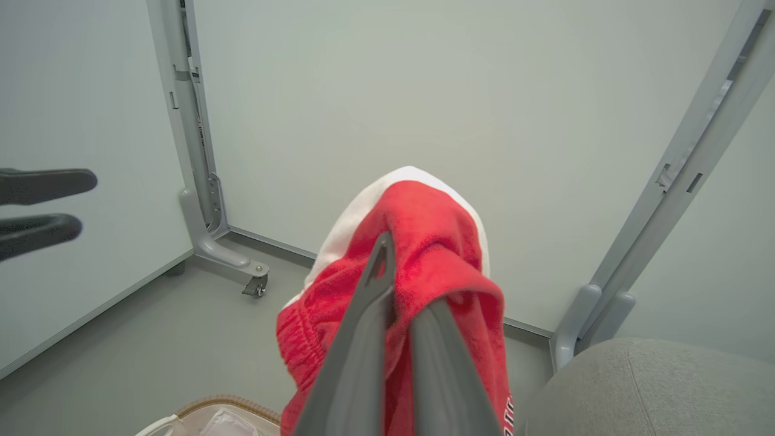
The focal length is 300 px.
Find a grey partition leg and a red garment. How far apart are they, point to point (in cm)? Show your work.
Grey partition leg: at (563, 340), depth ≈ 65.4 cm
Red garment: at (413, 209), depth ≈ 11.3 cm
Gap in the image plane ≈ 47.4 cm
Depth gap = 65.4 - 11.3 = 54.1 cm
Total distance = √(gap in the image plane² + depth gap²) = √(47.4² + 54.1²) = 71.9 cm
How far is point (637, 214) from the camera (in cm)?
53.0
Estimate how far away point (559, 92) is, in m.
0.489
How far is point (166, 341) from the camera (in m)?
0.629
